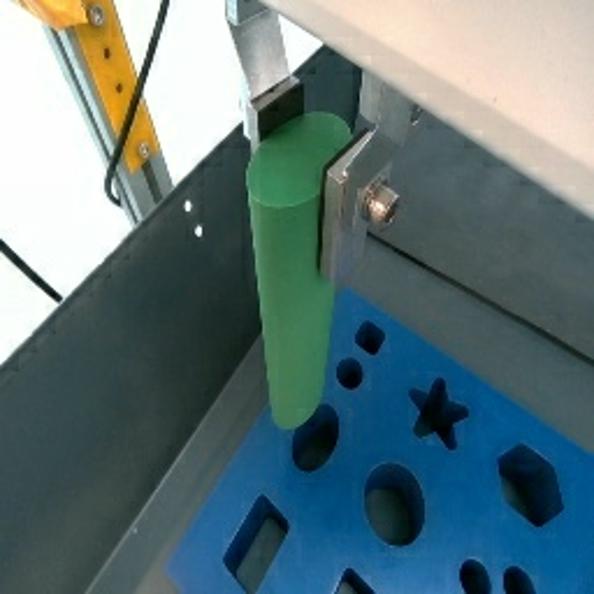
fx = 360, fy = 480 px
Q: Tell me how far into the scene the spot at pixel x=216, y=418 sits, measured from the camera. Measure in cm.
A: 35
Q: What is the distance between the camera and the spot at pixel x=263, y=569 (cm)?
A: 28
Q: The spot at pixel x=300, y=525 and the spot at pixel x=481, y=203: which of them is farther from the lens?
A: spot at pixel x=481, y=203
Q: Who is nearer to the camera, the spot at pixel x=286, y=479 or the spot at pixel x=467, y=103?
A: spot at pixel x=467, y=103
